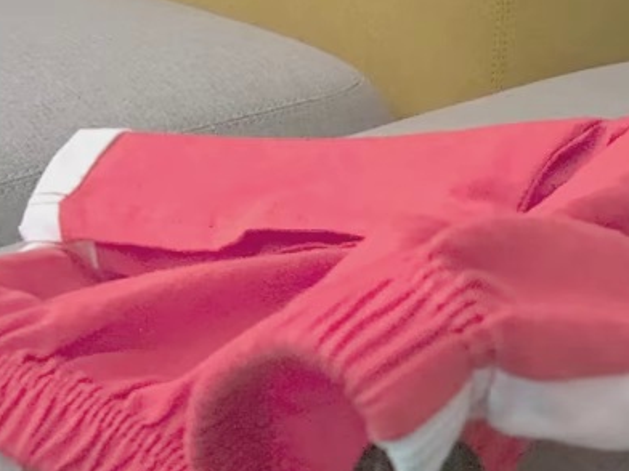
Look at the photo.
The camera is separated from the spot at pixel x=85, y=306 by 17 cm.
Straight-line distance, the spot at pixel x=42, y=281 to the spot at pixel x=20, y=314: 4 cm.
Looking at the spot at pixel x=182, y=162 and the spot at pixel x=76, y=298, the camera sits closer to the spot at pixel x=76, y=298.
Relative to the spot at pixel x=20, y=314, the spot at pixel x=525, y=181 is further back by 8 cm.
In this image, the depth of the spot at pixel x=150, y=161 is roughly 28 cm.
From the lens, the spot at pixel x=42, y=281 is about 21 cm away.
